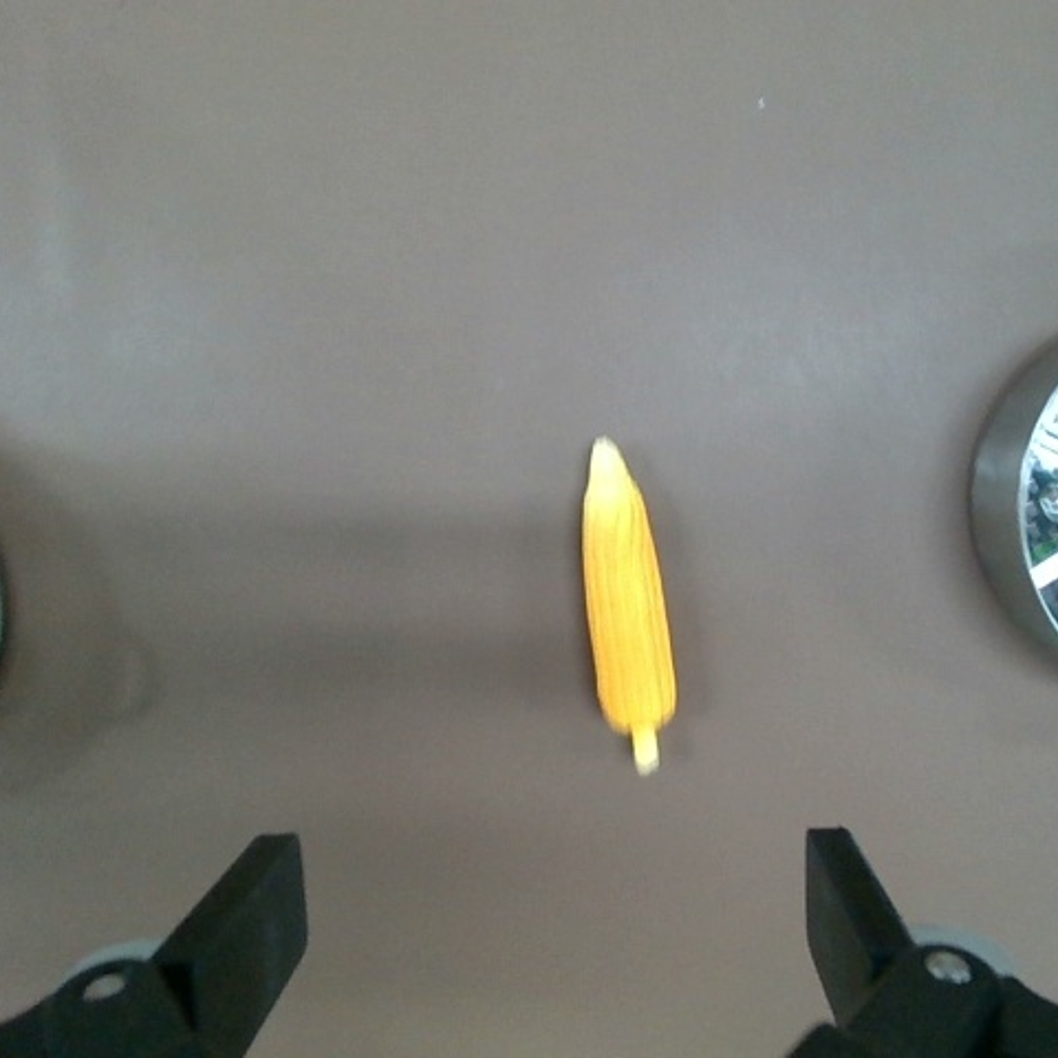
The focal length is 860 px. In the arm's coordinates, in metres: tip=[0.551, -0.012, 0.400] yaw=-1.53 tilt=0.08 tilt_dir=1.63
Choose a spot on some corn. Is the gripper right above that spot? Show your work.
Corn: pixel (631, 638)
Where the gripper would land: (637, 561)
Gap right in the picture ≈ -0.004 m
Gap up in the picture ≈ -0.047 m
Picture right, in the arm's axes = (cos(yaw), sin(yaw)) = (cos(-1.53), sin(-1.53)) = (0.041, -0.999)
Picture up, in the arm's axes = (-sin(yaw), cos(yaw)) = (0.999, 0.041)
Move = gap right × picture right + gap up × picture up = -0.004 × (0.041, -0.999) + (-0.047) × (0.999, 0.041) = (-0.047, 0.002) m
Goal = tip + move = (0.551, -0.012) + (-0.047, 0.002) = (0.504, -0.010) m
Distance to move = √((-0.047)² + 0.002²) = 0.047 m
Lined up (within 0.02 m)? 0.047 ≥ 0.02, so no
